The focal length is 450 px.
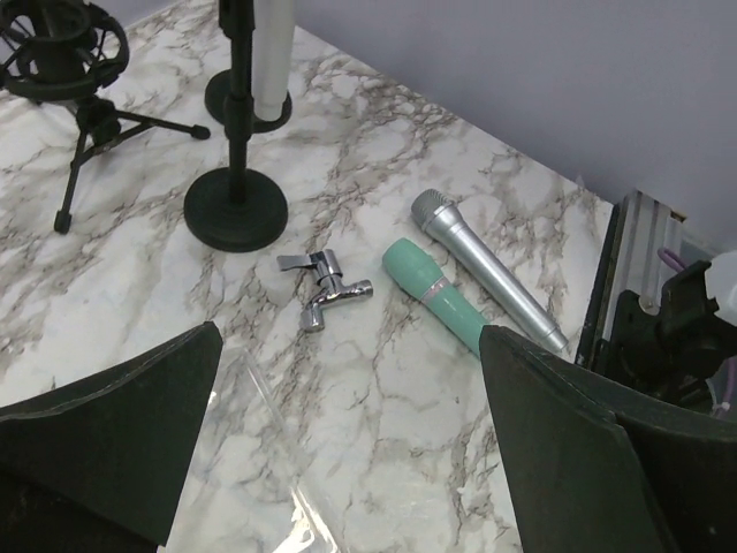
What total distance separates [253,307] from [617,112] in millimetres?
559

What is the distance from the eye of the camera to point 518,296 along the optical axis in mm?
501

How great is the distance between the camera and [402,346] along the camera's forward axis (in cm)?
46.5

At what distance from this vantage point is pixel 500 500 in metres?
0.41

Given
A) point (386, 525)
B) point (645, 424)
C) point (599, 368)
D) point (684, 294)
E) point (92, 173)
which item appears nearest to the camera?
point (645, 424)

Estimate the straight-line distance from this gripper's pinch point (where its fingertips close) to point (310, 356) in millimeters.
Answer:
295

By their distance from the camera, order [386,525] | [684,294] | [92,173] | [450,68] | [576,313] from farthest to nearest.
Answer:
[450,68]
[576,313]
[92,173]
[684,294]
[386,525]

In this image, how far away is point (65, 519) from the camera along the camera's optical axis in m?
0.07

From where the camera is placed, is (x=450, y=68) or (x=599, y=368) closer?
(x=599, y=368)

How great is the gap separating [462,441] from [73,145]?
51.5 cm

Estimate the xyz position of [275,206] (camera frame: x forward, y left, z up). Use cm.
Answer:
(49.9, 10.6, 8.3)

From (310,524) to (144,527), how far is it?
296mm

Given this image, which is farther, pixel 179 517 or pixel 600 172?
pixel 600 172

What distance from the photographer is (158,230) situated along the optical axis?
1.515 feet

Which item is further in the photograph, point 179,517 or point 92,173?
point 92,173

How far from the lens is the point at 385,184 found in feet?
1.89

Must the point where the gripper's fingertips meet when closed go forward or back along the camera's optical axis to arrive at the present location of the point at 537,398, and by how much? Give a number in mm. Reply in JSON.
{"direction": "back", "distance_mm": 49}

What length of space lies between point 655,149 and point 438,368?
1.542 ft

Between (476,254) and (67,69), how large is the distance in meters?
0.40

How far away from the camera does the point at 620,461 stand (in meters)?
0.07

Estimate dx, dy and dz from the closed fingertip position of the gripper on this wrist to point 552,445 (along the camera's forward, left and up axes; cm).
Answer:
(-5.6, -4.4, -1.5)

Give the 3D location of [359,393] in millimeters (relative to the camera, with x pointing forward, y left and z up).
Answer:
(429, 11, -106)

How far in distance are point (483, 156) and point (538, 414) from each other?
23.92 inches

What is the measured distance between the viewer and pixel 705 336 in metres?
0.41

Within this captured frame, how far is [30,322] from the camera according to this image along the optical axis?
1.266 feet

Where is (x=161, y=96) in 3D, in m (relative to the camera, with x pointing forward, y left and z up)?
(0.557, 0.262, 0.232)

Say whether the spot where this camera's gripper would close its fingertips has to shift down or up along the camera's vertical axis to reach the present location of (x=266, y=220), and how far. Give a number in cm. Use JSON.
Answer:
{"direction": "up", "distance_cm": 8.5}
